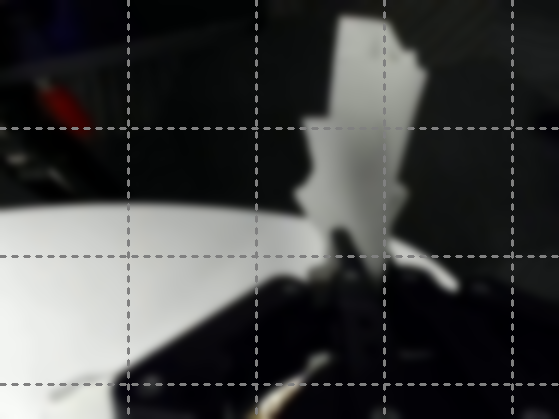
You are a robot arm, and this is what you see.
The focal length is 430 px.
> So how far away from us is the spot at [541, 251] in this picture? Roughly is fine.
1.3m from the camera.
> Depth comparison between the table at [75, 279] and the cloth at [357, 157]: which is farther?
I think the table.
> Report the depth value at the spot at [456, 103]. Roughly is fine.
Somewhere near 1.5m.
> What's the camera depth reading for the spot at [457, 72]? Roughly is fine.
Roughly 1.5m.
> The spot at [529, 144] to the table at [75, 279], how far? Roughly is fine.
Best guess: 1.5m.
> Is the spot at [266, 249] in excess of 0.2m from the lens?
Yep.
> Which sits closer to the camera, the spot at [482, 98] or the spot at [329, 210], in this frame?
Pretty sure it's the spot at [329, 210].
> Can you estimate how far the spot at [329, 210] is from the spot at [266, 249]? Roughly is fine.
It comes to 0.2m.
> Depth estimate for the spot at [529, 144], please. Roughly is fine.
Depth: 1.5m.
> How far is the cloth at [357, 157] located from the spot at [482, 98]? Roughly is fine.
~1.6m
